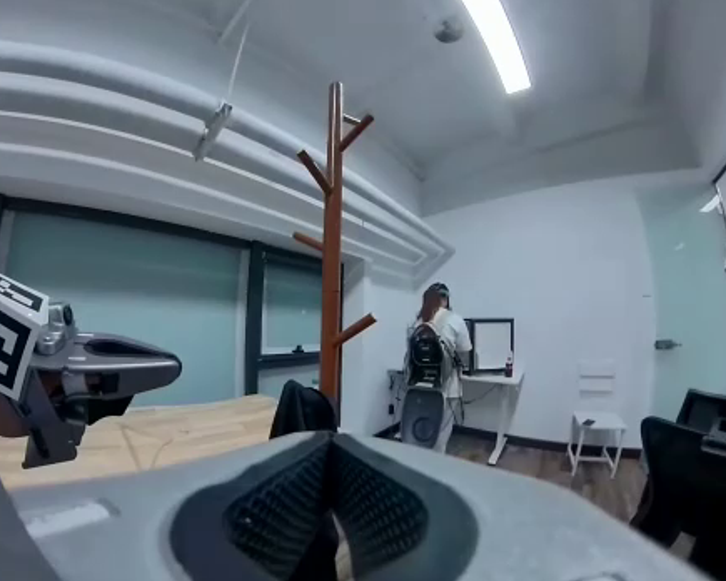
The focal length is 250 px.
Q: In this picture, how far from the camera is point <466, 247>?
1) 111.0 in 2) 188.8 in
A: 1)
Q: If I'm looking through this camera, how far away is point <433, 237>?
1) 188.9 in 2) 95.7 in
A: 2)
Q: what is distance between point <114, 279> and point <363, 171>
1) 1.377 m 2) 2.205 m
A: 2)
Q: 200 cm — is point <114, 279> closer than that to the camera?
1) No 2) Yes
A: 2)
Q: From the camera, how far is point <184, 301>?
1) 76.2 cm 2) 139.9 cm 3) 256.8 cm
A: 2)
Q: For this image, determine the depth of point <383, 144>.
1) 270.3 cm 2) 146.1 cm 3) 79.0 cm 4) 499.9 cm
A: 1)
